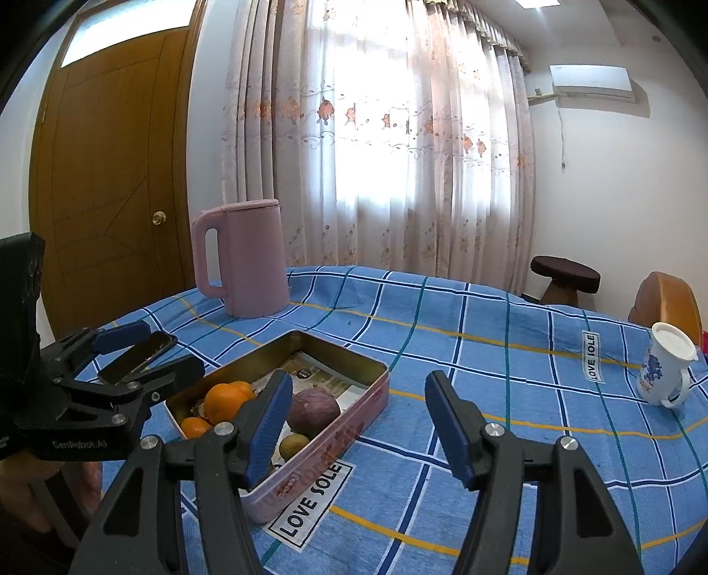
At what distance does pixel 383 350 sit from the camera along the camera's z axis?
0.388 m

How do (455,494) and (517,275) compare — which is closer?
(455,494)

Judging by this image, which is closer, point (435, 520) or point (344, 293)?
point (435, 520)

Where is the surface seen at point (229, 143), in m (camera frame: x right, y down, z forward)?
(-0.478, -0.604, 0.805)

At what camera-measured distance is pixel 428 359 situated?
0.359 m

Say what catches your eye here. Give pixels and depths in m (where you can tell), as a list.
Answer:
- small green-yellow fruit [294, 445]
- black phone [142, 358]: 0.327 m
- rectangular metal tin [354, 389]

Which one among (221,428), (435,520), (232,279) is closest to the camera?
(221,428)

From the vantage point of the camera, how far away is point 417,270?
1498 millimetres

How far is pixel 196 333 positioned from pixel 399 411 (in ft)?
1.207

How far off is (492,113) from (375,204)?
1334 millimetres

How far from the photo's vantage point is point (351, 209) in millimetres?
1227

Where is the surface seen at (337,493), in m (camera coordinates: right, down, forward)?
(-0.016, 0.154, 0.183)

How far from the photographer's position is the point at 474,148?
146.4 cm

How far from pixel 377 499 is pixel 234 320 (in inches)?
16.17

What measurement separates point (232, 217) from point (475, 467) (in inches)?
19.02

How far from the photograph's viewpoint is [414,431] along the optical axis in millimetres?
245

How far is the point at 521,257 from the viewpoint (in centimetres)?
206.9

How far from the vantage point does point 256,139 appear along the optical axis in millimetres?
860
